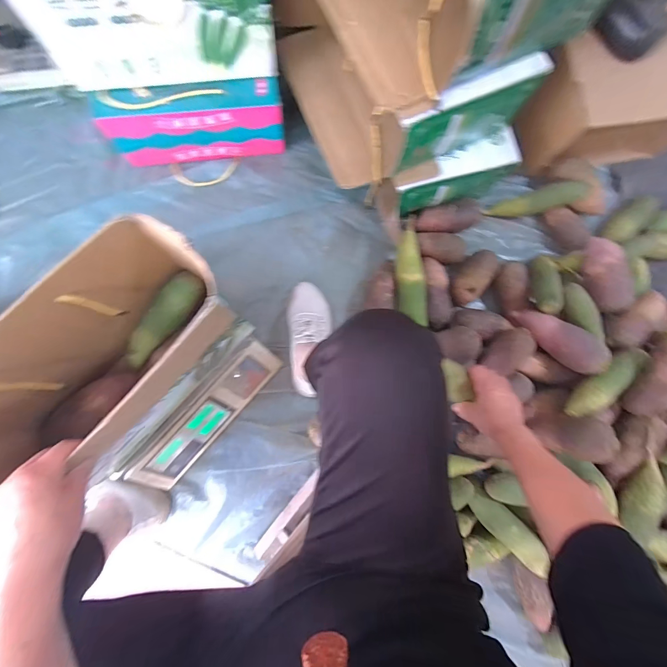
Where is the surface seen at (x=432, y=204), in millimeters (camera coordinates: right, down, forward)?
(215, -281, 692)

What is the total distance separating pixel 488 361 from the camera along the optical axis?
27.11 inches

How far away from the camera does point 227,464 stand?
665 millimetres

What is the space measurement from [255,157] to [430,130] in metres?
0.399

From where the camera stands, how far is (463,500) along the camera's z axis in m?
0.641

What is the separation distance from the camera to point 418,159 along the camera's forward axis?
613 millimetres

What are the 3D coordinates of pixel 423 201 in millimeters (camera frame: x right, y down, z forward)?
(190, -277, 671)

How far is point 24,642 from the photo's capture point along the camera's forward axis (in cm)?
24.0

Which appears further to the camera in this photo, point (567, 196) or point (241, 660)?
point (567, 196)

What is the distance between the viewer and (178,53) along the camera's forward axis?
55.0 cm

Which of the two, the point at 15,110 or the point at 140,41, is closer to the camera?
the point at 140,41

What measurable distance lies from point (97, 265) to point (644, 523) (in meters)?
0.966

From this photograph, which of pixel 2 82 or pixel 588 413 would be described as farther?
pixel 2 82

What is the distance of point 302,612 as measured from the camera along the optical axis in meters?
0.313

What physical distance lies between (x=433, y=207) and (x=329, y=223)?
0.236m

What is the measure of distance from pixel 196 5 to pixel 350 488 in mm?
706

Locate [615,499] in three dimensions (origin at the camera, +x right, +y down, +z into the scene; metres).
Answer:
(0.527, 0.311, 0.596)

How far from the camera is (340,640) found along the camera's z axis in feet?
0.836

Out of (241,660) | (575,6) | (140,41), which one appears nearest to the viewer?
(241,660)

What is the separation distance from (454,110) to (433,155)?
105 millimetres

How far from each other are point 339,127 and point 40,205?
0.667m

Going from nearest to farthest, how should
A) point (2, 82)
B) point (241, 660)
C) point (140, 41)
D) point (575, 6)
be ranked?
point (241, 660) < point (575, 6) < point (140, 41) < point (2, 82)

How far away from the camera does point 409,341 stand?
0.962 ft
